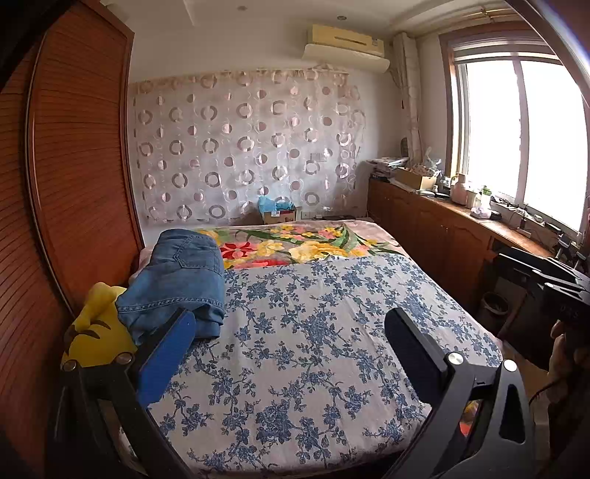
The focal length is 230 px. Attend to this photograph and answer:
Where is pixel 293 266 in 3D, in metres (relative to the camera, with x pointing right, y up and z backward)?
(0.012, -0.051, -0.589)

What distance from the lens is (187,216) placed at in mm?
2016

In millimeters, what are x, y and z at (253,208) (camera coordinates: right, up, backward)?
(-340, 363, -2136)

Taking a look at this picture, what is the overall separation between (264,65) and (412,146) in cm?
158.7

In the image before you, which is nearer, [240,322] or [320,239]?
[240,322]

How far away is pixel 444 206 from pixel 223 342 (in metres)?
1.638

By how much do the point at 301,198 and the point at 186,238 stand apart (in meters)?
1.801

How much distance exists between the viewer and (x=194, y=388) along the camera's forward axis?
27.1 centimetres

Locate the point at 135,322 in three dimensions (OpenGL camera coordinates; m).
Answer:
(-0.233, -0.115, -0.273)

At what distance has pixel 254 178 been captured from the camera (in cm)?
202.5

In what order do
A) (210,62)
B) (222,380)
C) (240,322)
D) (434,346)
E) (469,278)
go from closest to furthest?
(434,346) → (222,380) → (240,322) → (469,278) → (210,62)

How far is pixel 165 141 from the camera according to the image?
5.546 ft

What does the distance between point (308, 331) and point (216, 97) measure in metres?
2.062

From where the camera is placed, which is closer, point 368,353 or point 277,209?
point 368,353

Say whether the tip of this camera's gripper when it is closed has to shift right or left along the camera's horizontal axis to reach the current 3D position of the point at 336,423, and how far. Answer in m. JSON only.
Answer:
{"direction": "right", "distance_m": 0.062}

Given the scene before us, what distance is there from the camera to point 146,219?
76.08 inches

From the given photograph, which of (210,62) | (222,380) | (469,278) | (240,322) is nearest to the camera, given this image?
(222,380)

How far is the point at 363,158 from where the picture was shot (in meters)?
2.109

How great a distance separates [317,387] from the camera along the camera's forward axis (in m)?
0.284

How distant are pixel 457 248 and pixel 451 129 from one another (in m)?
1.066

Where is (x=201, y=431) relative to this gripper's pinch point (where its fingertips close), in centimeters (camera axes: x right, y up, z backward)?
(-11.6, -21.0, -7.8)

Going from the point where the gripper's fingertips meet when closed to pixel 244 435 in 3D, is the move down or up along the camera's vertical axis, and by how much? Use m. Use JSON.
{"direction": "down", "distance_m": 0.207}

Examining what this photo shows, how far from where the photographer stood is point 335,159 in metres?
2.067

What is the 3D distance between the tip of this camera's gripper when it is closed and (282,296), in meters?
0.356

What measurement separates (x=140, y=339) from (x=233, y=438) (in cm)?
20.7

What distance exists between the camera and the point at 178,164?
1806mm

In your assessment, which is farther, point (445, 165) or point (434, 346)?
point (445, 165)
